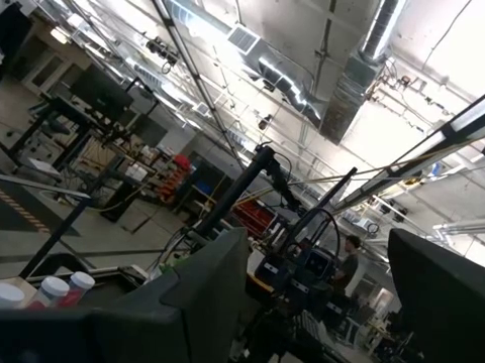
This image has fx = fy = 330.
Prompt: Looking at the image, how far left or right of the fingertips is the white cap @ (55, 285)?
Response: The left/right displacement of the white cap @ (55, 285) relative to the tool tip is 26.3 centimetres to the left.

Prompt: Along the approach vector, what's the offset from the TCP to the white cap @ (55, 285)?
Response: Depth-wise, along the approach, the white cap @ (55, 285) lies in front of the fingers by 19.2 centimetres.

